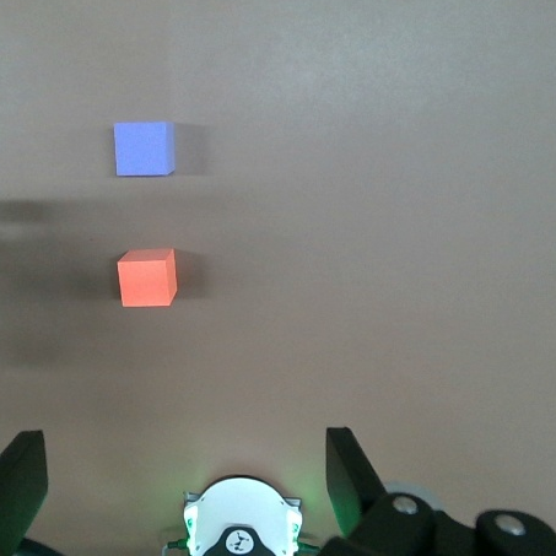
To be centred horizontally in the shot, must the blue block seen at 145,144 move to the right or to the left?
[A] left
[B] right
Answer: [B]
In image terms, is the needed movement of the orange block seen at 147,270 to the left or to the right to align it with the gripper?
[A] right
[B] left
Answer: [A]
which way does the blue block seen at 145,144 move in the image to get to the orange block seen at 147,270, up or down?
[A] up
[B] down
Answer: [B]
